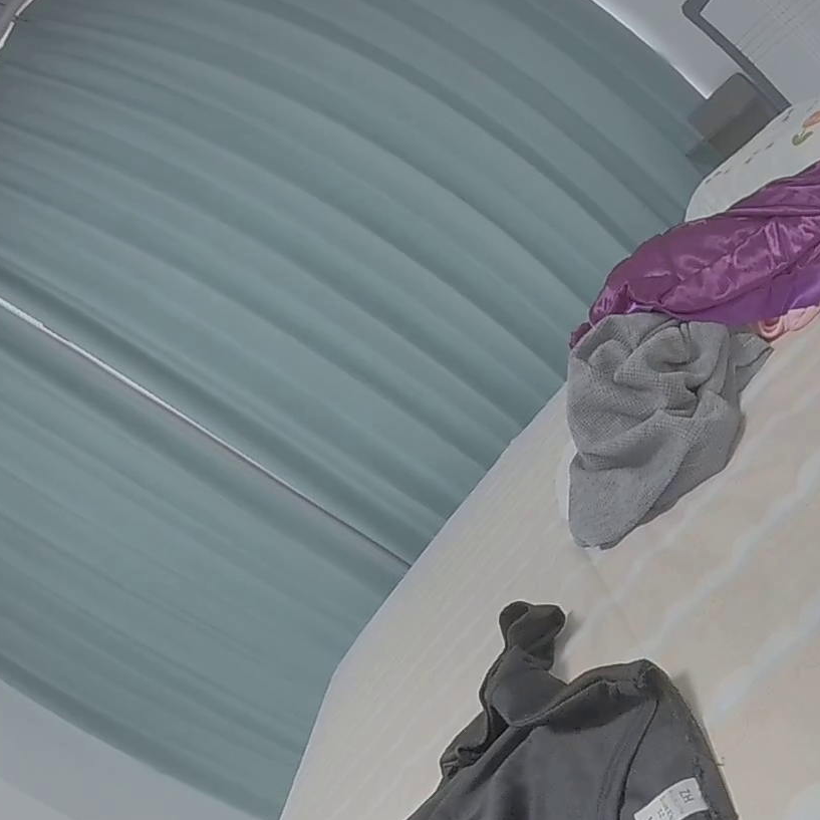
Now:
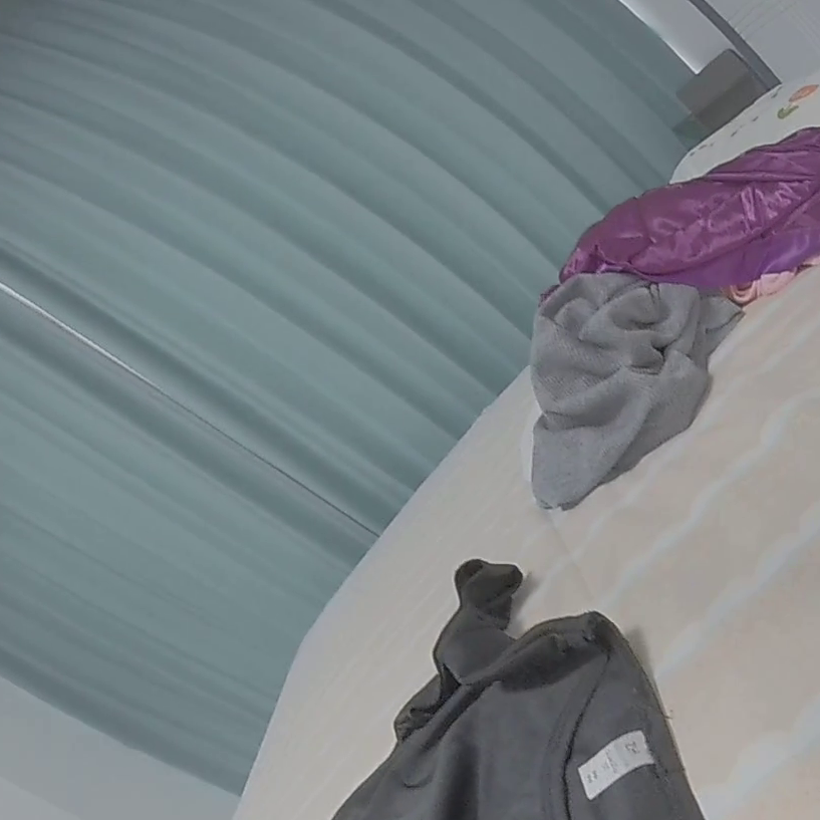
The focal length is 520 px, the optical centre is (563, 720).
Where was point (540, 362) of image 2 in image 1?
[575, 404]
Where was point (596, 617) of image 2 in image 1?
[646, 665]
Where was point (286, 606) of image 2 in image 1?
[318, 635]
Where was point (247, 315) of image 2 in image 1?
[274, 351]
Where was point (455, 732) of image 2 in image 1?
[504, 772]
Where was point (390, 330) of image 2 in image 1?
[415, 363]
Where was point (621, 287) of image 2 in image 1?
[652, 327]
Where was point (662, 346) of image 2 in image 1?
[695, 387]
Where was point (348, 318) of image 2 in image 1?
[374, 352]
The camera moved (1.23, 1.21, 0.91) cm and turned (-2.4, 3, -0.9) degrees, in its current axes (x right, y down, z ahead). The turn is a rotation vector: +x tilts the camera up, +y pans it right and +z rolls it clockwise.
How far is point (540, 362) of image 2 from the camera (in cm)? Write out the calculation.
Match in image 1: (575, 404)
Lens distortion: too large to triangulate
Depth by eye: about 35.3 cm
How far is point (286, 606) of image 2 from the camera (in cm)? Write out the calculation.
Match in image 1: (318, 635)
Lens distortion: too large to triangulate
Depth by eye: about 174.5 cm
